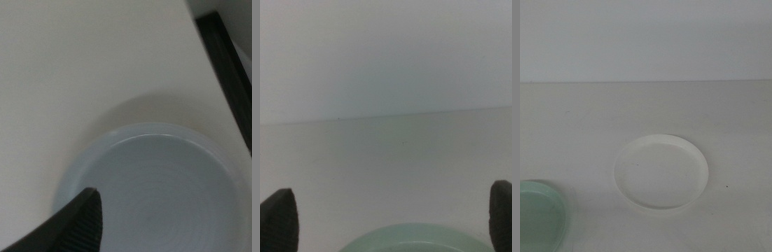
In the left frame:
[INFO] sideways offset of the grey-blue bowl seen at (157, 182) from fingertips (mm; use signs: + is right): -13
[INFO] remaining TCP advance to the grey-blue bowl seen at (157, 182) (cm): 15.6
